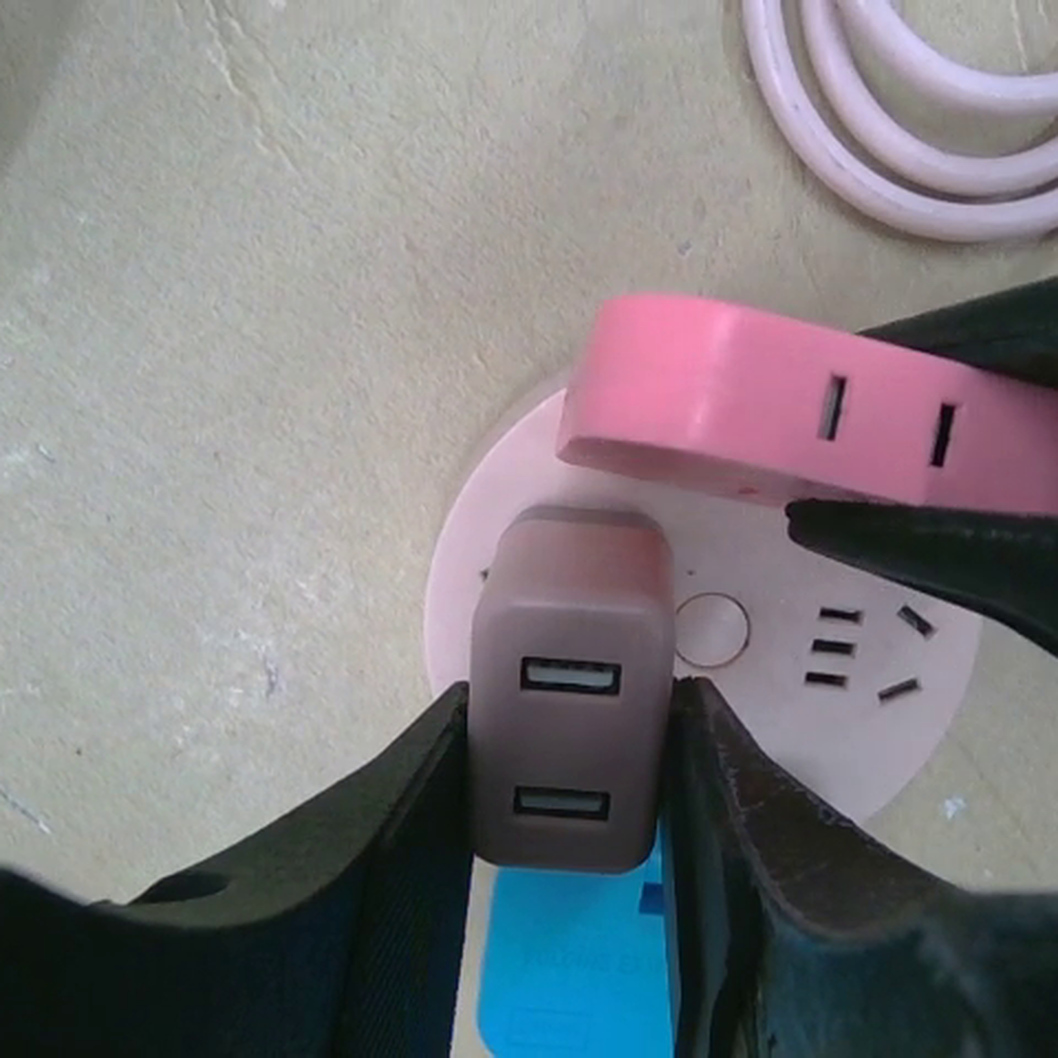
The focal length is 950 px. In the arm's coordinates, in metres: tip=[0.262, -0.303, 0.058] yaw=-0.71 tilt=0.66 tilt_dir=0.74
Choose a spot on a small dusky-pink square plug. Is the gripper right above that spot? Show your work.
Small dusky-pink square plug: at (571, 618)
Spot straight below the gripper: (585, 692)
Offset right in the picture ≈ -0.003 m
Offset up in the picture ≈ 0.019 m
Picture right, in the arm's axes = (cos(yaw), sin(yaw)) = (cos(-0.71), sin(-0.71)) = (0.758, -0.652)
Picture up, in the arm's axes = (-sin(yaw), cos(yaw)) = (0.652, 0.758)
Move = offset right × picture right + offset up × picture up = -0.003 × (0.758, -0.652) + 0.019 × (0.652, 0.758) = (0.010, 0.016) m
New position = tip + move = (0.262, -0.303) + (0.010, 0.016) = (0.272, -0.287) m
Distance to move = √(0.010² + 0.016²) = 0.019 m
Lined up (within 0.02 m)? 0.019 < 0.02, so yes
